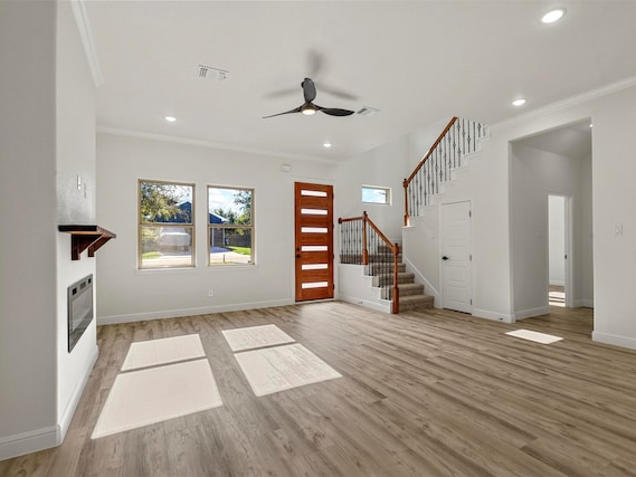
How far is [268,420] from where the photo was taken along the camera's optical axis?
2301mm

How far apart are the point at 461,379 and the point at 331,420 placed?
4.38ft

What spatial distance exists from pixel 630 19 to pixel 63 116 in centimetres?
447

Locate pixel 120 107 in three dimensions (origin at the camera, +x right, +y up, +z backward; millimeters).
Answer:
(-2620, 1738, -4419)

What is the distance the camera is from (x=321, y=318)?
536 cm

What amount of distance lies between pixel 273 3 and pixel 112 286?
15.4 feet

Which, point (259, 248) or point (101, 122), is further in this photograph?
point (259, 248)

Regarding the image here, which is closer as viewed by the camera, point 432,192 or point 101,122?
point 101,122

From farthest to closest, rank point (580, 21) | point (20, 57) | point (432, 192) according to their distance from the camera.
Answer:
point (432, 192)
point (580, 21)
point (20, 57)

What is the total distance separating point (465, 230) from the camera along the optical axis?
5.63m

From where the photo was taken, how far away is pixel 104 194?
5195mm

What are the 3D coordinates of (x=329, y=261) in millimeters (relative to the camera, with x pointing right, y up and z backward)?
(257, -511, -7101)

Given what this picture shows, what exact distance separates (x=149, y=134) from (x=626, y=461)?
650cm

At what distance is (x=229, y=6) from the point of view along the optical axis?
8.40 ft

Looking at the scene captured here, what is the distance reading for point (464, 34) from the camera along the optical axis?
2829mm

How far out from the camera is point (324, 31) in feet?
9.32

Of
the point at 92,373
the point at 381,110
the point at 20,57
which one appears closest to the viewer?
the point at 20,57

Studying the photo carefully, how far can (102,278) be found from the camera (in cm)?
517

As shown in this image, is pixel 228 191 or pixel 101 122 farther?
pixel 228 191

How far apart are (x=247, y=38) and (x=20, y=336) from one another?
2.80 metres

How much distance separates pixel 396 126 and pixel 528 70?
1955mm

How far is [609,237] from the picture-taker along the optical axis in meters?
3.84

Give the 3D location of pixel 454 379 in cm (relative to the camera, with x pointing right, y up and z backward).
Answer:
(123, -126, -288)
